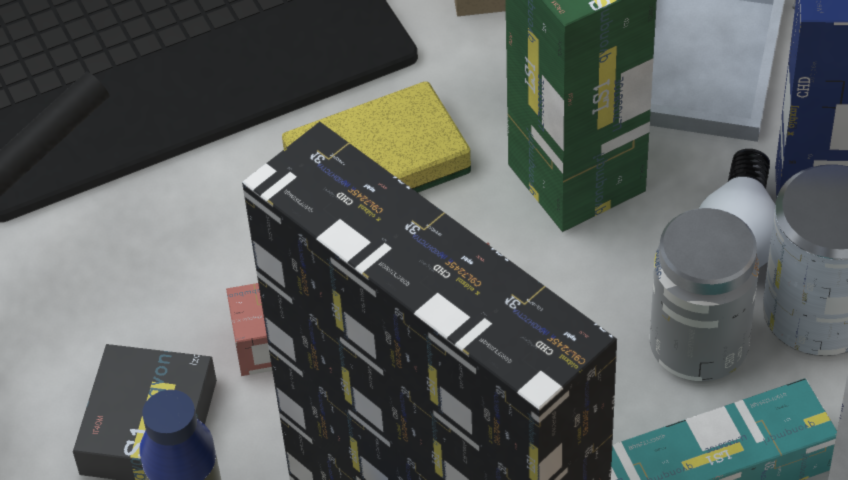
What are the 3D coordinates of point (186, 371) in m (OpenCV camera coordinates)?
(-0.150, 0.083, 1.455)

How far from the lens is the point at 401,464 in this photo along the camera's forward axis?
4.163 feet

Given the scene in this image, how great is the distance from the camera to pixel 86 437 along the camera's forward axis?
1.428 m

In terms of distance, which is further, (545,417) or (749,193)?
(749,193)

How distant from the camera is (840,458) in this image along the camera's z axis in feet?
4.188

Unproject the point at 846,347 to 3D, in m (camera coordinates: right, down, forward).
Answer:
(0.268, 0.068, 1.469)

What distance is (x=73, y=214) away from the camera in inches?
61.97

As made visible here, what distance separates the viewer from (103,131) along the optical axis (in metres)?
1.603

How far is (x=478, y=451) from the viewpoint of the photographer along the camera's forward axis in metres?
1.181

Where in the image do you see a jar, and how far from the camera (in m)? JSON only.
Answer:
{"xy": [703, 294], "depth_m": 1.395}

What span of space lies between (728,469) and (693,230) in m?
0.147

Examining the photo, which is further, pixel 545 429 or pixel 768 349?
pixel 768 349

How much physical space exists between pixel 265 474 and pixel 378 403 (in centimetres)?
22.1

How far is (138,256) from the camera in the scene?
5.084 ft

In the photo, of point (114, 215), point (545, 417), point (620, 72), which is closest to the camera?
point (545, 417)

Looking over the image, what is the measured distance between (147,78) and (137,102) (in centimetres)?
2.3

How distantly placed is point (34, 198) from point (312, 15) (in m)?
0.246

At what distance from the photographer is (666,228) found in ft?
4.630

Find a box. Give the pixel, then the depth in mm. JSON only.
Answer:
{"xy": [124, 401], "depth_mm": 1443}
